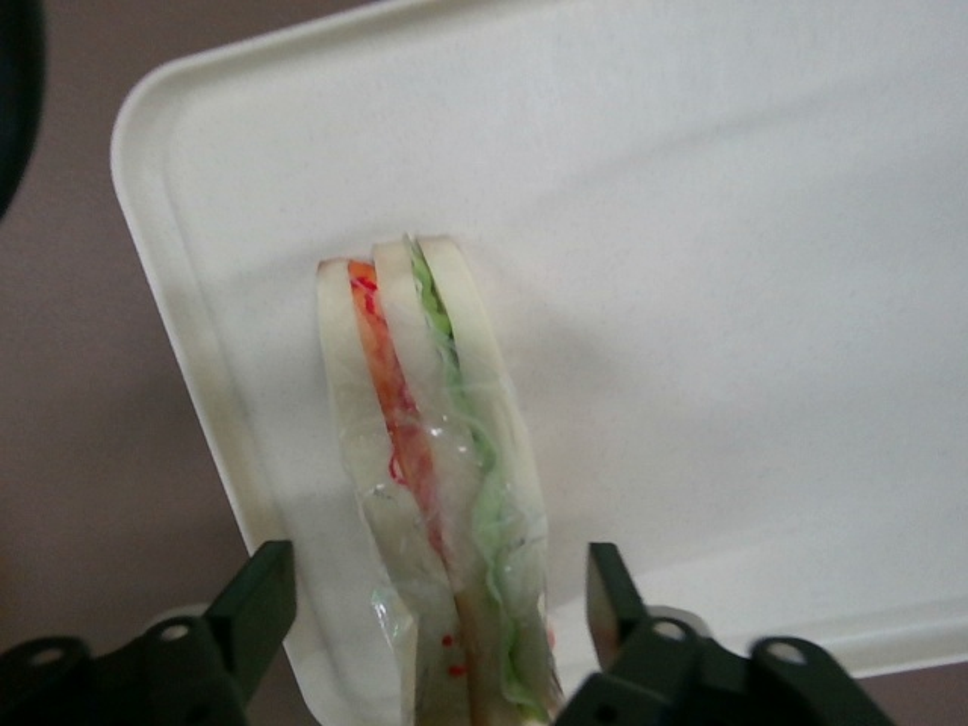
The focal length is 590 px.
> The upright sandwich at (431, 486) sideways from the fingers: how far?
0.2 centimeters to the left
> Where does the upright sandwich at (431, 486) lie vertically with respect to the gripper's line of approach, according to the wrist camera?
2.6 centimeters up
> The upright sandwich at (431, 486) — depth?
14.8 centimeters
